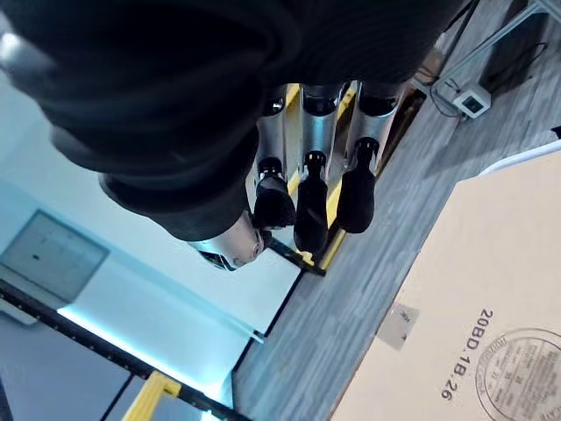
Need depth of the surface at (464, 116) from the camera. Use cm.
The camera is 144.3 cm from the surface at (464, 116).
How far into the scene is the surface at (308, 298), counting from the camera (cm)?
Depth: 201.2 cm.
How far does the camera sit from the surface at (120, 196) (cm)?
6.9 cm, roughly.
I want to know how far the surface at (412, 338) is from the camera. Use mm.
I'd estimate 242 mm.
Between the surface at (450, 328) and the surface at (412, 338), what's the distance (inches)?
I'd say 1.5 in.
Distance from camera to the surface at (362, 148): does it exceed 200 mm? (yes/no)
no
